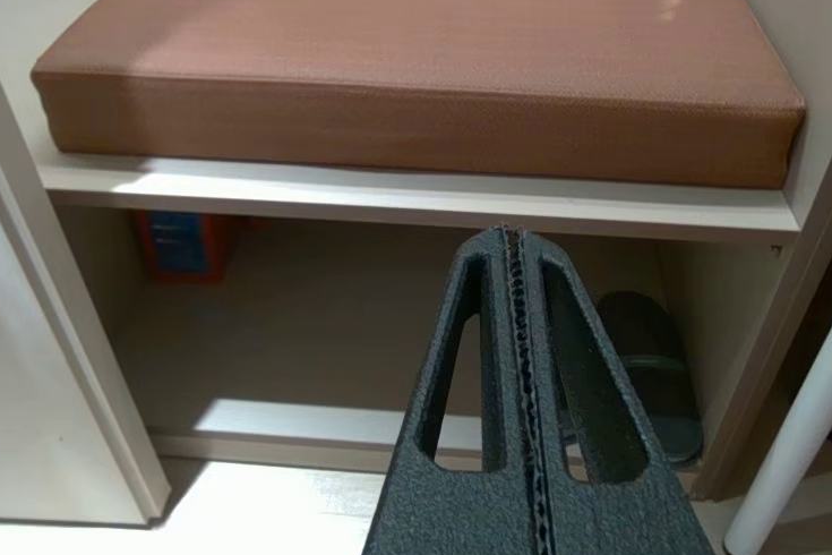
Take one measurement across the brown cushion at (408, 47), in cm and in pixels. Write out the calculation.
True span ≈ 65.8 cm
Edges: (68, 29), (785, 67)
Span in the image = sqrt((785 - 68)^2 + (67 - 29)^2) = 718 px
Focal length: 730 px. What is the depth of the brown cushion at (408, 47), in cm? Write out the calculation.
Distance = focal length * true span / span in the image = 730 * 65.8 / 718 = 66.9 cm
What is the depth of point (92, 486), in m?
0.799
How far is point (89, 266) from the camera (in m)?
0.912
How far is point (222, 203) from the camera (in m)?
0.656
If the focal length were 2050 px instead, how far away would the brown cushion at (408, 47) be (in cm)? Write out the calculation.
Distance = focal length * true span / span in the image = 2050 * 65.8 / 718 = 187.9 cm
